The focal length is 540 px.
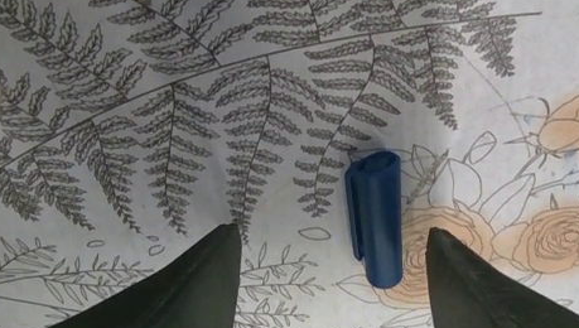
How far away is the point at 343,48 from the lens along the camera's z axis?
0.129 m

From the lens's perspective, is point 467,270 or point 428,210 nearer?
point 467,270

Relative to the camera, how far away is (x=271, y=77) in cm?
13.3

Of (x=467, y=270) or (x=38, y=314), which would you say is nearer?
(x=467, y=270)

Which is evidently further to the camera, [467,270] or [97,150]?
[97,150]

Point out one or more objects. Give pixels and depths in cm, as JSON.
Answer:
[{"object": "blue marker cap", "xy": [374, 218], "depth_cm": 14.2}]

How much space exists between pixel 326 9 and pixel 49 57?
65 mm

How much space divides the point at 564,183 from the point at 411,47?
0.063 metres

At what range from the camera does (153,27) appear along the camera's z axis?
128 millimetres

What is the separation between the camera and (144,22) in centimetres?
12.7

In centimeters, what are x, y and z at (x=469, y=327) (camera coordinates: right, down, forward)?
(3.3, 3.0, 9.6)

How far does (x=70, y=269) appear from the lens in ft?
0.540

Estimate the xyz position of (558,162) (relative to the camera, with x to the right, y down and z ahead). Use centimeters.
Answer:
(7.5, -0.1, 14.4)

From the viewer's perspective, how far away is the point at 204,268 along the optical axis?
111 mm

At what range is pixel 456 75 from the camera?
132 mm

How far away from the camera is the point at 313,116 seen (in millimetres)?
138

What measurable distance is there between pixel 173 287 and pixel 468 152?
0.280 ft

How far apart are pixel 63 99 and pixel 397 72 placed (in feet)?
0.268
